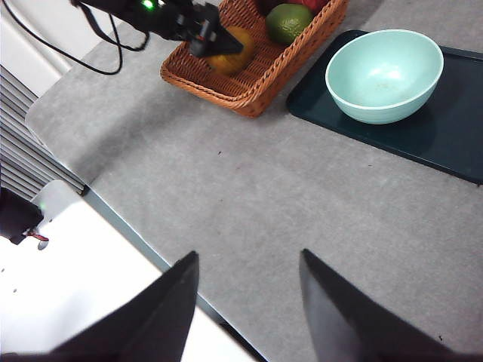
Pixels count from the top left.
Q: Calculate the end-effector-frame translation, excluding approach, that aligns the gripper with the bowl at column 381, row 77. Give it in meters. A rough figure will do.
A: 0.16m right, then 0.04m up
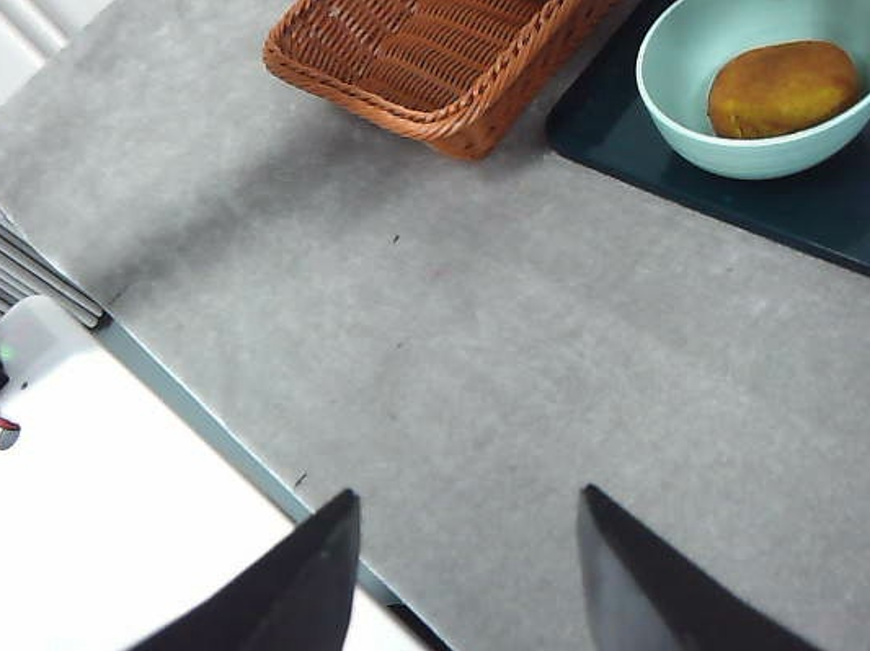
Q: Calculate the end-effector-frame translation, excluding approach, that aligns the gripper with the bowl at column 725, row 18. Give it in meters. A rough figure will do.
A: 0.14m right, then 0.09m up
